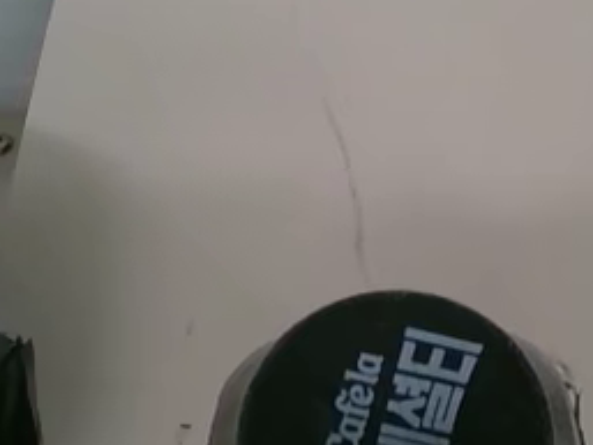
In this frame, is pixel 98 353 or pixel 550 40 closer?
pixel 98 353

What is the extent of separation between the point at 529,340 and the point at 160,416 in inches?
4.65

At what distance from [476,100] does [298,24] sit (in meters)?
0.075

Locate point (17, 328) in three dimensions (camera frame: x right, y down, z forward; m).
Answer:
(-0.088, 0.034, 0.301)

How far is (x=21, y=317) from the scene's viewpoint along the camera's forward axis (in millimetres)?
303

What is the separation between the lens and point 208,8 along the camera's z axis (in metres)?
0.356

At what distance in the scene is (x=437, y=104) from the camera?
0.326 metres

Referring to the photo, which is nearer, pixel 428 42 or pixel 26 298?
pixel 26 298

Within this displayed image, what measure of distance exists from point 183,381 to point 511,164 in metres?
0.133

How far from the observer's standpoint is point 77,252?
31.2cm

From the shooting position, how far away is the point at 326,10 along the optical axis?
351 mm

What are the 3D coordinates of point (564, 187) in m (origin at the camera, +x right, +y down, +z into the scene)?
(0.093, -0.012, 0.306)

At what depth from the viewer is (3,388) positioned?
0.355ft

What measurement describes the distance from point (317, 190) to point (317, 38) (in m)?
0.066

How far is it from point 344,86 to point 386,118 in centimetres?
2.1

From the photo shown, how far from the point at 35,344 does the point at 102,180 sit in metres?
0.061

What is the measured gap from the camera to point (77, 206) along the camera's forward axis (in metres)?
0.320

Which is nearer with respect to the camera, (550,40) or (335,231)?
(335,231)

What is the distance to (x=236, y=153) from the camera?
12.76 inches

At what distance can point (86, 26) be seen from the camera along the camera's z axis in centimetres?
35.7

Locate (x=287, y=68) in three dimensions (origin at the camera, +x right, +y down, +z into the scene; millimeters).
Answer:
(-2, -57, 339)
